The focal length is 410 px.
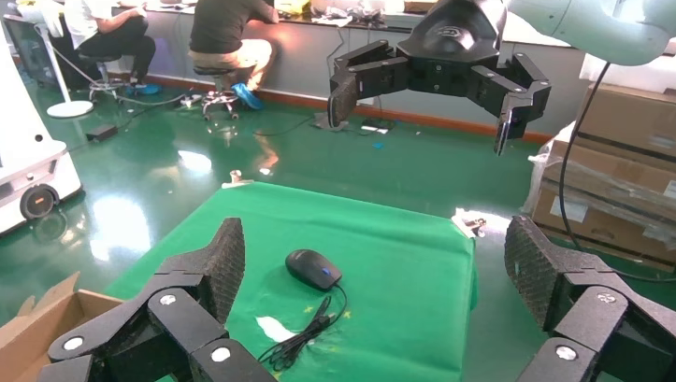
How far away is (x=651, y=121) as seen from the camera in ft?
4.695

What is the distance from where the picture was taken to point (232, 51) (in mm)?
2798

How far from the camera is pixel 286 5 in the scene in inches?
117.00

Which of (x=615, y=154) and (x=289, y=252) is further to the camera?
(x=615, y=154)

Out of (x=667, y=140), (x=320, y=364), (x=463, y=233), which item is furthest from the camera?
(x=667, y=140)

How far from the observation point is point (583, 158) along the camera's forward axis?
157.7cm

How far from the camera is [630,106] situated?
56.94 inches

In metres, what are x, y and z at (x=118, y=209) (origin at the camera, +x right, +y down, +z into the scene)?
(-1.135, 0.098, 2.126)

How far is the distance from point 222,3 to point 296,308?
246.5cm

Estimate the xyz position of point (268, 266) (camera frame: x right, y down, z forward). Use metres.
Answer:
(-0.125, 0.138, 0.738)

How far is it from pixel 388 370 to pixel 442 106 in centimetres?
251.2

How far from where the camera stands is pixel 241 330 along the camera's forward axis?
615 millimetres

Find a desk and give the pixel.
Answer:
(385, 21)

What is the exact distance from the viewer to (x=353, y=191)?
2.178m

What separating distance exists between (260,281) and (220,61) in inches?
95.41

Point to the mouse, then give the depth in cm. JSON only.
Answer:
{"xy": [312, 267], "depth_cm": 70.2}

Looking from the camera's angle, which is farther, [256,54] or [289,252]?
[256,54]

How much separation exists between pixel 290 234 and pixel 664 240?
1546mm

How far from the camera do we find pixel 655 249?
156.1 cm
